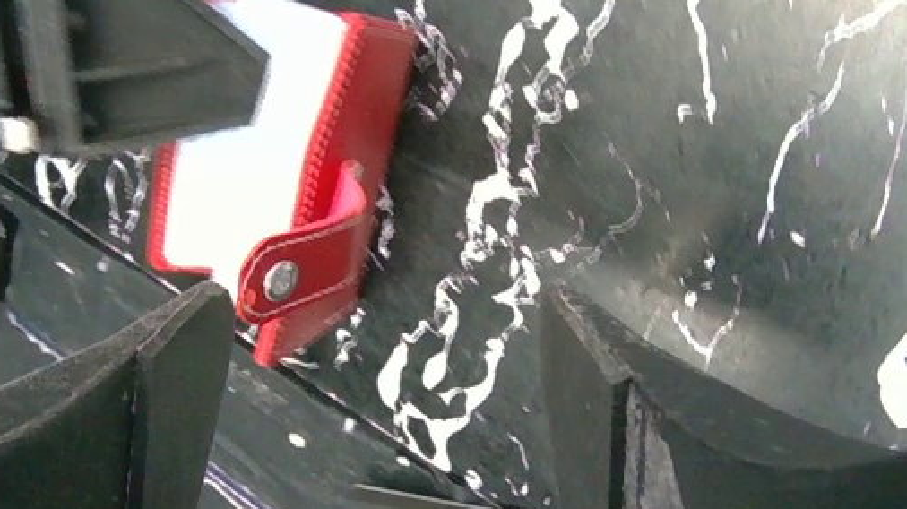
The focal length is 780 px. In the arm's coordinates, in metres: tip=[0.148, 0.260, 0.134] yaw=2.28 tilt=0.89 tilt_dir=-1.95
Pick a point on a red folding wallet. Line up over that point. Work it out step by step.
Red folding wallet: pixel (264, 190)
Spot straight below the gripper: (578, 225)
Offset right in the picture ≈ -0.086 m
Offset up in the picture ≈ 0.012 m
Picture right, in the arm's axes = (cos(yaw), sin(yaw)) = (cos(2.28), sin(2.28)) = (-0.651, 0.759)
Picture up, in the arm's axes = (-sin(yaw), cos(yaw)) = (-0.759, -0.651)
Move = offset right · picture right + offset up · picture up = -0.086 · (-0.651, 0.759) + 0.012 · (-0.759, -0.651) = (0.047, -0.073) m
Target = tip + move = (0.148, 0.260) + (0.047, -0.073) = (0.195, 0.187) m
Length of the move = √(0.047² + (-0.073)²) = 0.087 m
Lined up before the move (within 0.02 m)? 0.087 ≥ 0.02, so no
